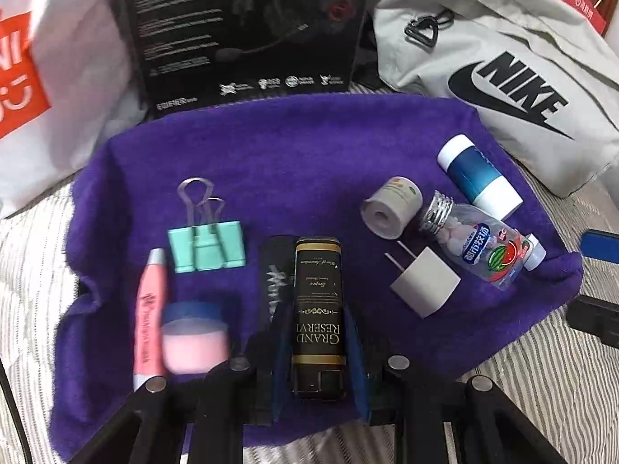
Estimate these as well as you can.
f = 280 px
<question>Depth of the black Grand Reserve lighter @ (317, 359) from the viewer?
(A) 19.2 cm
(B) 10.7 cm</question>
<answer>(B) 10.7 cm</answer>
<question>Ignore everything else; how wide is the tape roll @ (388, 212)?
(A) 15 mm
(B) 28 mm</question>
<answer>(B) 28 mm</answer>
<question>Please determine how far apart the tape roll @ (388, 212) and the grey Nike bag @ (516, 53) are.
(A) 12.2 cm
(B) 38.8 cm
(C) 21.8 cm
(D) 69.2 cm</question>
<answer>(C) 21.8 cm</answer>
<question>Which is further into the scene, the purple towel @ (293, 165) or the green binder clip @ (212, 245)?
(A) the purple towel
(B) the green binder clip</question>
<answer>(A) the purple towel</answer>
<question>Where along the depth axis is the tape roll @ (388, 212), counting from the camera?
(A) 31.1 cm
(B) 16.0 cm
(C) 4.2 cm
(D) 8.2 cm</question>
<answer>(B) 16.0 cm</answer>
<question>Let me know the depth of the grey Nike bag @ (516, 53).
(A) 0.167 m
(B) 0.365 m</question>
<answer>(A) 0.167 m</answer>
